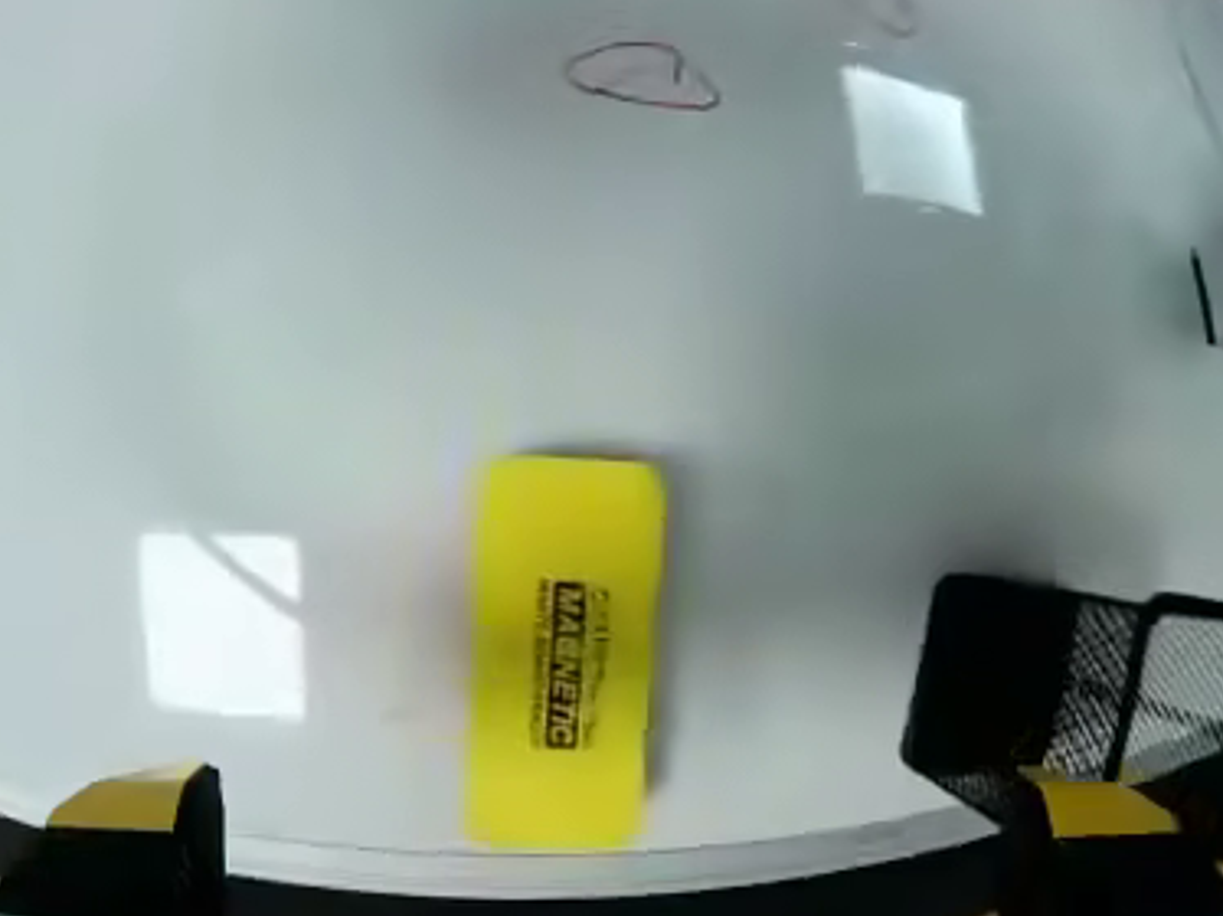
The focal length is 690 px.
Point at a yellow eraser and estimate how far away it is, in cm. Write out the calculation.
Location: (570, 525)
Opposite edges: (474, 649), (650, 658)
Apparent size = √((650 − 474)² + (658 − 649)²) = 176 px
True size ≈ 4.6 cm
Distance = focal length × true size ÷ apparent size = 690 × 4.6 ÷ 176 = 18.0 cm
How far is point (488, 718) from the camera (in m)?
0.174
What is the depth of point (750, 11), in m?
0.217
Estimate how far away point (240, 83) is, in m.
0.189
